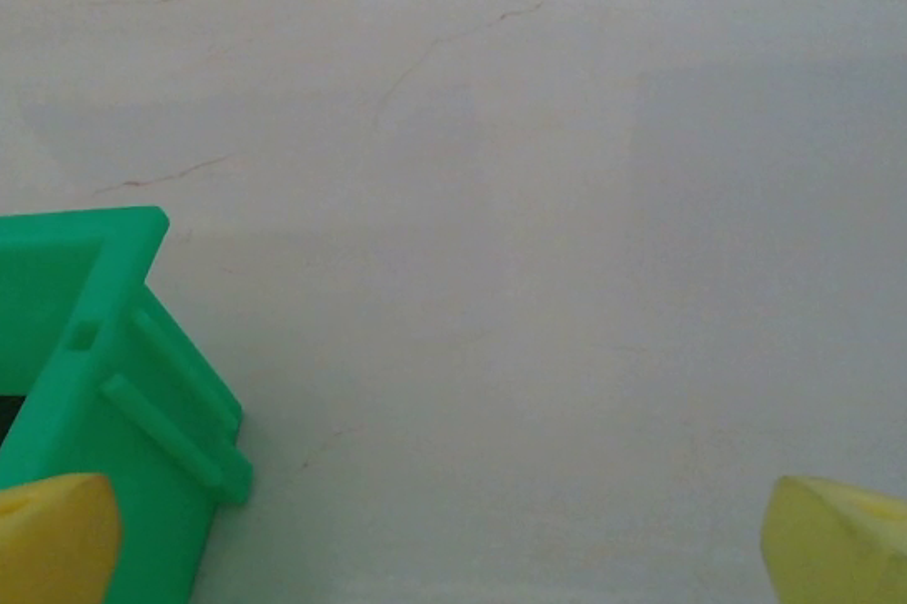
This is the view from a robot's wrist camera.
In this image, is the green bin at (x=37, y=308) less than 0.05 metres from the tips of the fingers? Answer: no
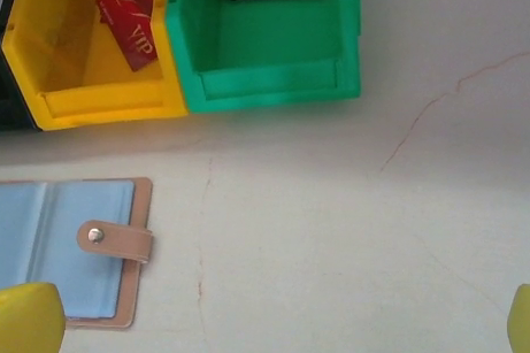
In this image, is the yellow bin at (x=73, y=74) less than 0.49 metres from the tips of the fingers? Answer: yes
